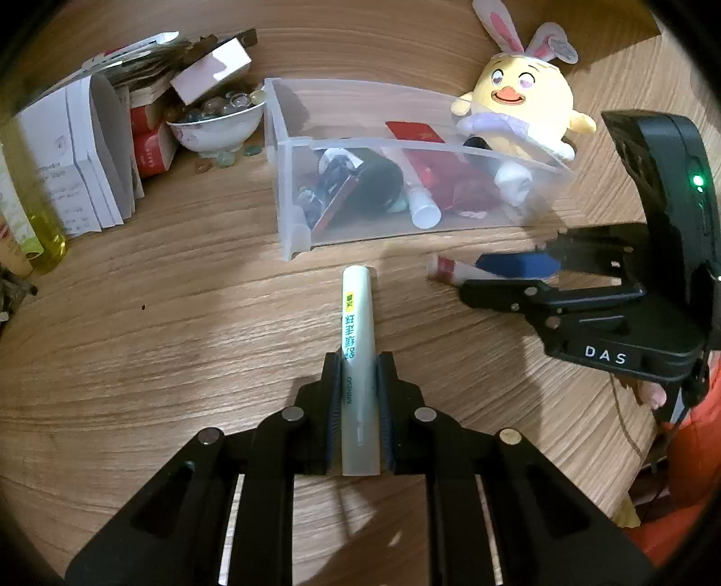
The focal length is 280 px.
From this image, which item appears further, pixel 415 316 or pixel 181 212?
pixel 181 212

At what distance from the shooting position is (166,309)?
13.3cm

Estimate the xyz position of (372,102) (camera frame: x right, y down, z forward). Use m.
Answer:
(0.013, -0.191, 0.233)

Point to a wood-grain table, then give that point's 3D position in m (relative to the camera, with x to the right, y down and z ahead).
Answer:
(134, 342), at (-0.127, 0.029, 0.117)

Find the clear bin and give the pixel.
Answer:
(288,235)

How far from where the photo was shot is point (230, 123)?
0.19 m

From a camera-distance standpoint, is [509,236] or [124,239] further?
[509,236]

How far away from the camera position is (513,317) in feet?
0.55

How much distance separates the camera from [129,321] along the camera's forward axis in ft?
0.40

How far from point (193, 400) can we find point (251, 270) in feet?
0.27

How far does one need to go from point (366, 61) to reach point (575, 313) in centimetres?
35.7

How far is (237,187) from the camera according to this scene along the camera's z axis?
0.21m

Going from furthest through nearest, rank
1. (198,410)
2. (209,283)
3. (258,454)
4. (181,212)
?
(181,212), (209,283), (198,410), (258,454)

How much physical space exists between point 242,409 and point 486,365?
0.431 ft

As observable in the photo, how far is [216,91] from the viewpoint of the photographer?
0.19 metres

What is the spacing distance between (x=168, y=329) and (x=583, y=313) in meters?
0.21

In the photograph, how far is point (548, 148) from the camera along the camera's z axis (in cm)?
23.9

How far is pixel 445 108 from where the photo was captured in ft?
0.85

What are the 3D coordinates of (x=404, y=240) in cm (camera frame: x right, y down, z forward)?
(3.1, -3.6, 19.2)
